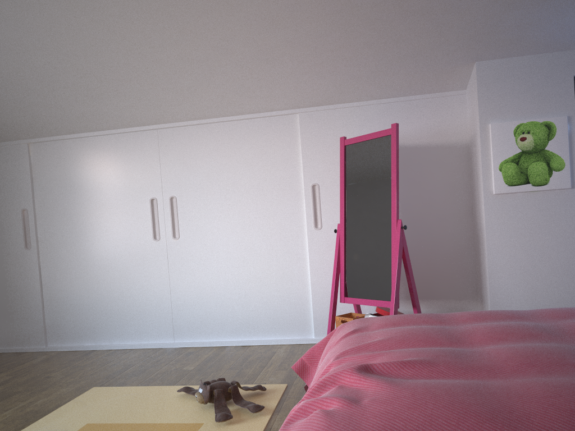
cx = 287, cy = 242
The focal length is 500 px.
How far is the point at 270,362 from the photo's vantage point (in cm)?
331

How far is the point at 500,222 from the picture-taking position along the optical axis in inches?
124

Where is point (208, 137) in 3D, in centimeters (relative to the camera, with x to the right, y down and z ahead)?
(-61, -81, 384)

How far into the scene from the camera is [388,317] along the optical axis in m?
2.23

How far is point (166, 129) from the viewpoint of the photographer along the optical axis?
3.90 metres

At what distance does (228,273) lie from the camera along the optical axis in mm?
3868

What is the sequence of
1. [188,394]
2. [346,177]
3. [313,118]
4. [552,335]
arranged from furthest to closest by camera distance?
[313,118]
[346,177]
[188,394]
[552,335]

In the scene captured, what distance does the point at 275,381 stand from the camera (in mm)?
2892

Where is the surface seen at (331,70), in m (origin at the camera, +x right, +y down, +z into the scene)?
(0.28, -1.10, 3.17)

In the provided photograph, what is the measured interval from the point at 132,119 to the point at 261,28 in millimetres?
1499

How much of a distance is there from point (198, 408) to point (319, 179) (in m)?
1.89

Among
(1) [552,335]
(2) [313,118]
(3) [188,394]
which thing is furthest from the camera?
(2) [313,118]

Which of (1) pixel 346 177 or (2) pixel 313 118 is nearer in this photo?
(1) pixel 346 177

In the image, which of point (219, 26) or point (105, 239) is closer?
point (219, 26)

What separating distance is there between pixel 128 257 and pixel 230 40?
198cm

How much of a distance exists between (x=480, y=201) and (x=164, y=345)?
2586 mm

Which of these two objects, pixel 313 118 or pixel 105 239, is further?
pixel 105 239

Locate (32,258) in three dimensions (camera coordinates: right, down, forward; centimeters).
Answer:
(-212, 13, 413)

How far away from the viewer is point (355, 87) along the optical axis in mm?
3394

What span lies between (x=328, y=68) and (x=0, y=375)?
3070 mm

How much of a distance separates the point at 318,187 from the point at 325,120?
49 cm

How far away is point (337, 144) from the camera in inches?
144

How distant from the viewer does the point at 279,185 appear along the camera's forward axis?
377 centimetres
